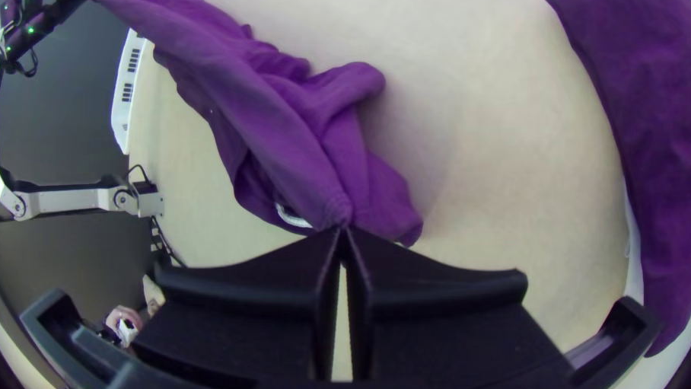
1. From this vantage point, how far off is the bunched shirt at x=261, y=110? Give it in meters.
Approximately 0.176 m.
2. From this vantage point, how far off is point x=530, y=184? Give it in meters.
Approximately 0.176 m.
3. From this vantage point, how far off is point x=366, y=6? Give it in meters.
Approximately 0.212 m.
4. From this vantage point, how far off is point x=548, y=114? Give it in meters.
Approximately 0.158 m.
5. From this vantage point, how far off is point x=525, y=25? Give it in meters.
Approximately 0.148 m.
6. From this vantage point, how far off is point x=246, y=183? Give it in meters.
Approximately 0.258 m.
